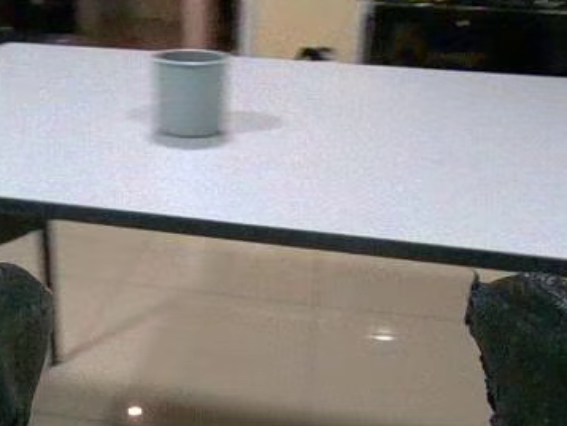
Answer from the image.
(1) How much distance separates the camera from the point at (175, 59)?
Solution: 25.4 in
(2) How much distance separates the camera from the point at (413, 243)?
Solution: 17.3 in
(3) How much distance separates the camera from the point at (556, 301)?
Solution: 3.4 in
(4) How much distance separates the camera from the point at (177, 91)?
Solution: 23.5 in
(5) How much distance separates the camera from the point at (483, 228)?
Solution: 18.4 in
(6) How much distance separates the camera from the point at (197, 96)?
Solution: 23.5 in
